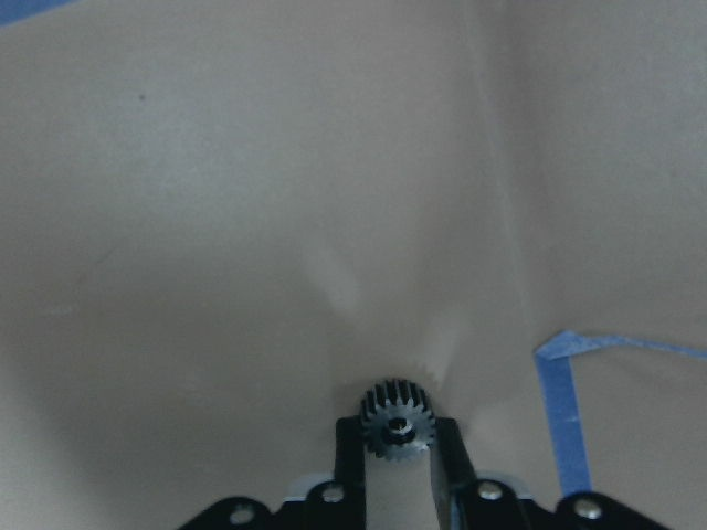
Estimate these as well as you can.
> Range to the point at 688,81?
13.1 cm
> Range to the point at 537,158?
13.5 cm
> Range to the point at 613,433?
16.5 cm
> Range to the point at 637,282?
14.8 cm
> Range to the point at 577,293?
14.8 cm
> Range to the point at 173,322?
14.5 cm
